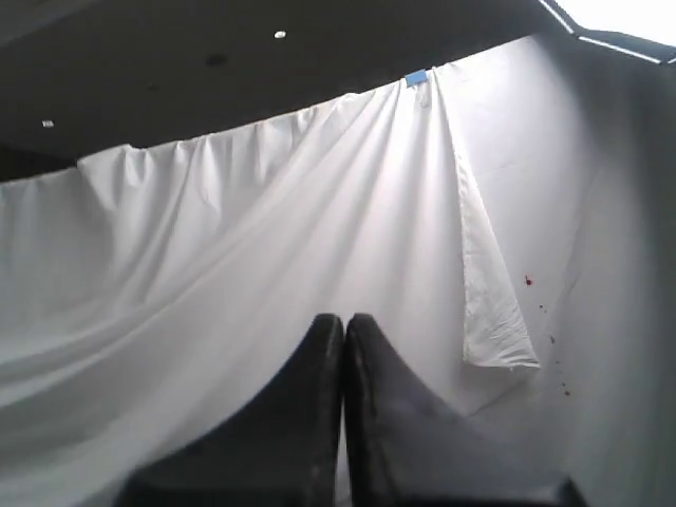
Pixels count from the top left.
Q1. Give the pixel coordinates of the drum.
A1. Not found.

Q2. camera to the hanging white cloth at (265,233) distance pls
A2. 129 centimetres.

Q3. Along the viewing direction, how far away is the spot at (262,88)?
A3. 354 centimetres.

